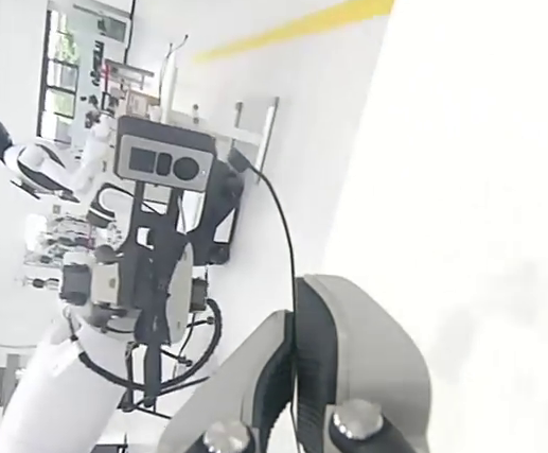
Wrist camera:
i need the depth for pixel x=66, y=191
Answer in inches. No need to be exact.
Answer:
Close to 106 inches.
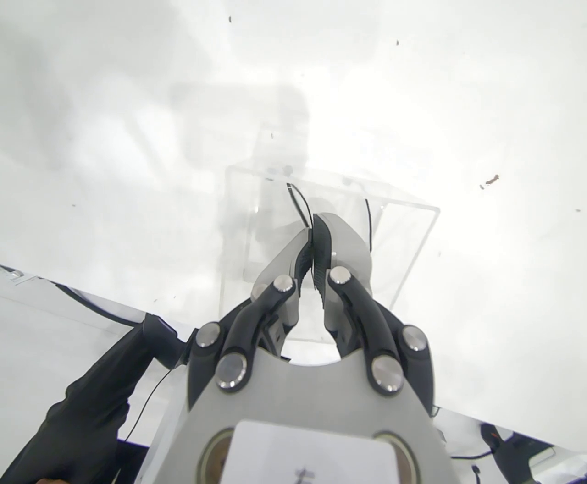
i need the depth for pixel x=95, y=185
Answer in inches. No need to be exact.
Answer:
Close to 5 inches.
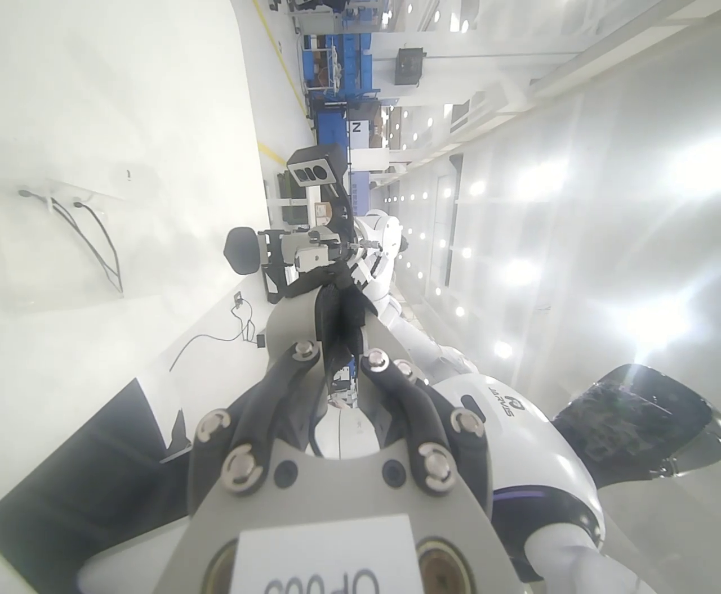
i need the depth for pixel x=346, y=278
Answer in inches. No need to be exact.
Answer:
Close to 5 inches.
